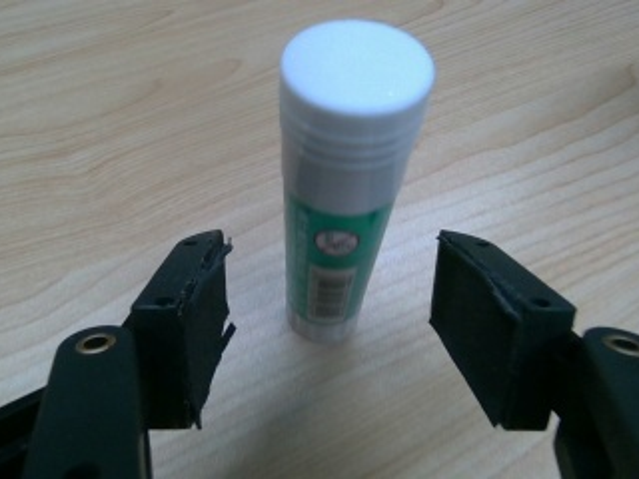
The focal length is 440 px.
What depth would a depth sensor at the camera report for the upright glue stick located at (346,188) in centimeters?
about 8.0 cm
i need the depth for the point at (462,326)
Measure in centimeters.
about 9.0 cm
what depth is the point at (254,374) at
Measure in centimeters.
about 13.9 cm
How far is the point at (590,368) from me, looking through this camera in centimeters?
about 6.4 cm
